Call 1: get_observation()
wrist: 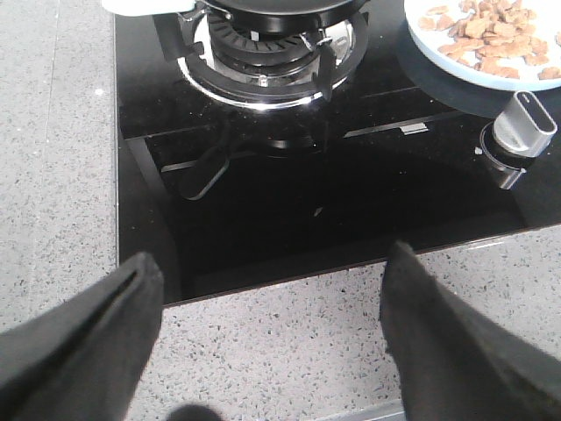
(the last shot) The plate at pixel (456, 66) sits 0.369m from the camera.
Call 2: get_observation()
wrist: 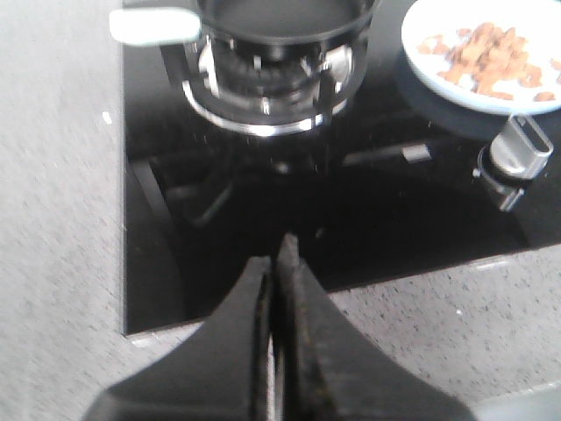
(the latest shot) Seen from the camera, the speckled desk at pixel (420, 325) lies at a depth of 0.284m.
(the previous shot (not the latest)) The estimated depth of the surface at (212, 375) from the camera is 0.263m.
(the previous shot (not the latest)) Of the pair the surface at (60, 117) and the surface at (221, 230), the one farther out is the surface at (60, 117).
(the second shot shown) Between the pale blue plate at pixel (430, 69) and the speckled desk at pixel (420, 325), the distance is 0.235m.
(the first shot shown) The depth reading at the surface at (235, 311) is 0.282m.
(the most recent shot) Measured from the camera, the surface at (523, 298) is 0.292m away.
